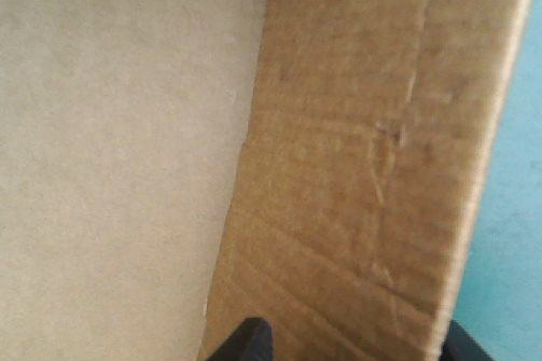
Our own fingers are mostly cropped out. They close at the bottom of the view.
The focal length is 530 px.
### In a straight line, how far is the board located at 356,167 from the fingertips?
0.044 m away.

